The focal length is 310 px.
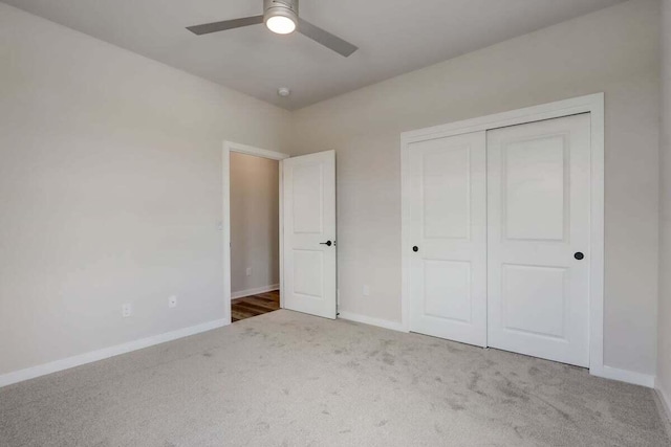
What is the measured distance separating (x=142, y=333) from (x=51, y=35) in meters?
2.57

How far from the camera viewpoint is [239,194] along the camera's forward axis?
16.4 feet

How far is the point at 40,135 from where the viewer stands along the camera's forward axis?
93.9 inches

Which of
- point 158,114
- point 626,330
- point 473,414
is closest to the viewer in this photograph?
point 473,414

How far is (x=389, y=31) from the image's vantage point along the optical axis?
2.57 m

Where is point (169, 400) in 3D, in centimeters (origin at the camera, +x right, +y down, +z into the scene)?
(-107, 114, 202)

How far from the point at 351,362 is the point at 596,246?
206cm

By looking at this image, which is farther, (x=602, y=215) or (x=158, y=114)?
(x=158, y=114)

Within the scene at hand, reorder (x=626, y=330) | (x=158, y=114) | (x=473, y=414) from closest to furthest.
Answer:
(x=473, y=414) → (x=626, y=330) → (x=158, y=114)

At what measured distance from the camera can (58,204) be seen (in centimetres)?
246

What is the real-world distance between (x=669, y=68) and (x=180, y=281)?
4.10m

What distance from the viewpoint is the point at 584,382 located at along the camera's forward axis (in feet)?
7.26

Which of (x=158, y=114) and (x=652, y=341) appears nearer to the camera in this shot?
(x=652, y=341)

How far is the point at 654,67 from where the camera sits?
214 centimetres

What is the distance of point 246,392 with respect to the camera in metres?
2.12

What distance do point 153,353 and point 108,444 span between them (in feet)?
4.05

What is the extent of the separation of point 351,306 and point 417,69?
269 centimetres

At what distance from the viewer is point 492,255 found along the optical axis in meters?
2.82

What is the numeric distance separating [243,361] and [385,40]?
2960 millimetres

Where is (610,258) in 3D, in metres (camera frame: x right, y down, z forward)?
(2.01, 0.25, 2.29)

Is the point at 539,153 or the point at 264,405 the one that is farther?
the point at 539,153

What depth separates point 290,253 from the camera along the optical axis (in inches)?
165

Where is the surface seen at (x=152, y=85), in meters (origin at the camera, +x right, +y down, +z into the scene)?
(-1.75, -1.33, 3.01)
